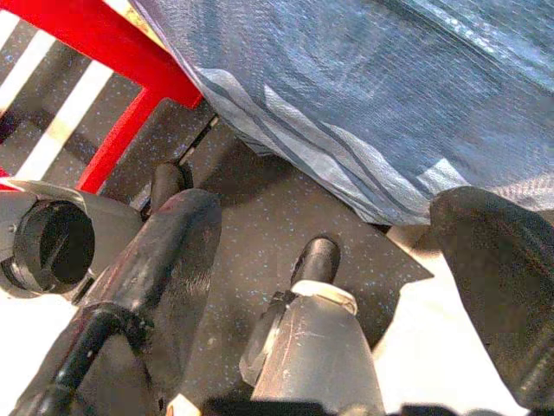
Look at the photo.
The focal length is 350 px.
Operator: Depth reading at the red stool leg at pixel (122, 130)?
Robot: 53.5 cm.
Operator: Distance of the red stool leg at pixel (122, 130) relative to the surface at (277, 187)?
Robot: 27.5 cm.
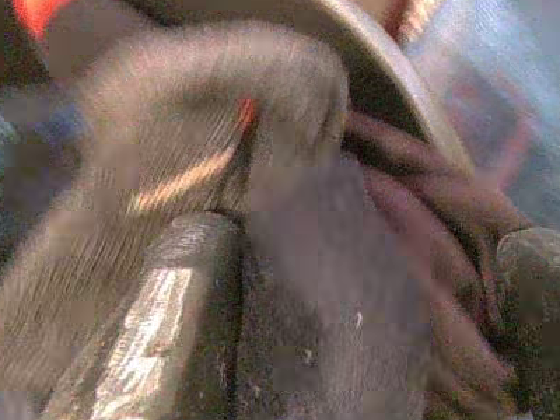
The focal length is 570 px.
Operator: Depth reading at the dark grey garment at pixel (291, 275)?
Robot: 9.4 cm.
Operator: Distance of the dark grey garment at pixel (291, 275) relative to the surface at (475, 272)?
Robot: 3.9 cm.
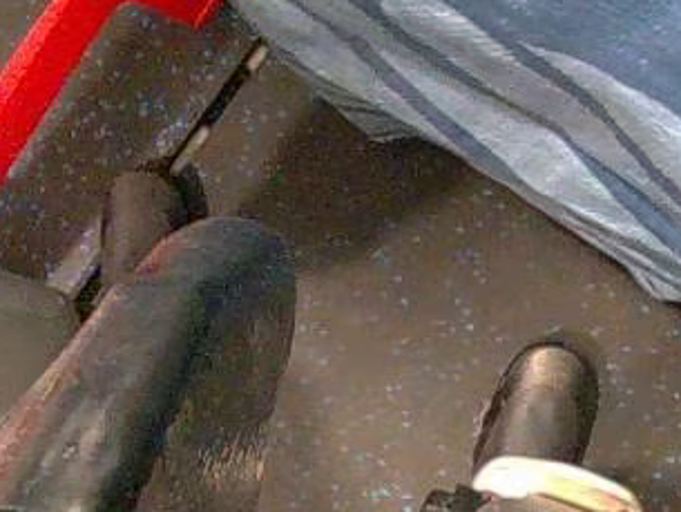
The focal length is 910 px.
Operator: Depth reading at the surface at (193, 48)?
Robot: 68.0 cm.
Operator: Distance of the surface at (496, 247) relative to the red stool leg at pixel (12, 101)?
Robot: 32.4 cm.
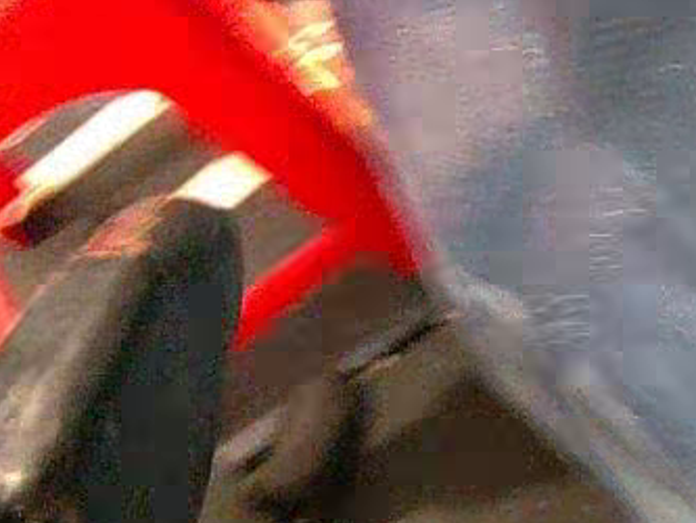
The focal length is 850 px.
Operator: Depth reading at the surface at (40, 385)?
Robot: 6.5 cm.
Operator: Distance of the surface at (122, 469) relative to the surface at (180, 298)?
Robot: 1.7 cm.
